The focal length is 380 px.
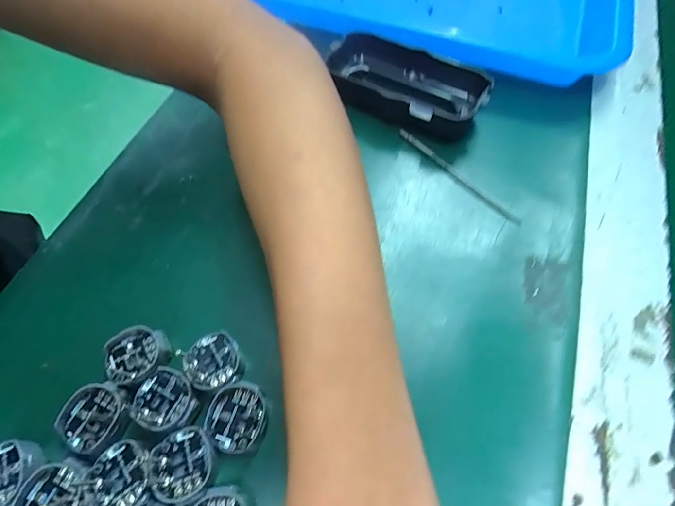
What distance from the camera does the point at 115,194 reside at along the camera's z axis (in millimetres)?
235

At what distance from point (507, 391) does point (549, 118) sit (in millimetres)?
192

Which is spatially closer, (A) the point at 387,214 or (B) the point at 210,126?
(A) the point at 387,214

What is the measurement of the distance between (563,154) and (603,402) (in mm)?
155

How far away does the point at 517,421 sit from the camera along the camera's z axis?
173mm

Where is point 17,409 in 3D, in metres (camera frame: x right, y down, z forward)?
(-0.152, 0.074, 0.180)

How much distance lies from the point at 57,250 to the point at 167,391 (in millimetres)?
112

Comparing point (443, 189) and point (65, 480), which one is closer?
point (65, 480)

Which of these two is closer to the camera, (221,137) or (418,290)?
(418,290)

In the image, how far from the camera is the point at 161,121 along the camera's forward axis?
270 mm

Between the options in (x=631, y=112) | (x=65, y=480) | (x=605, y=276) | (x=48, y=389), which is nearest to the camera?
(x=65, y=480)

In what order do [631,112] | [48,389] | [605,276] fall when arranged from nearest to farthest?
1. [48,389]
2. [605,276]
3. [631,112]

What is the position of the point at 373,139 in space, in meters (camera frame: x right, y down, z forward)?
(0.026, -0.080, 0.267)

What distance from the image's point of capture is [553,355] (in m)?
0.183

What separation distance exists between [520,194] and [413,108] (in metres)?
0.088

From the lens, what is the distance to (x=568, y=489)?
16.2 cm

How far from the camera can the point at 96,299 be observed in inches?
8.13

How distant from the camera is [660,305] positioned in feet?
0.660

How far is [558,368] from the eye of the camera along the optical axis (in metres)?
0.181

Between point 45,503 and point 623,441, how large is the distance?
0.814 ft

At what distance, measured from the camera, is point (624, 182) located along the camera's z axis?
0.240m

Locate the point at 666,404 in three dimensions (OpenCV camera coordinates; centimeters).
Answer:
(15.4, 7.1, 17.8)

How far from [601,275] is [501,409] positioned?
0.325 ft
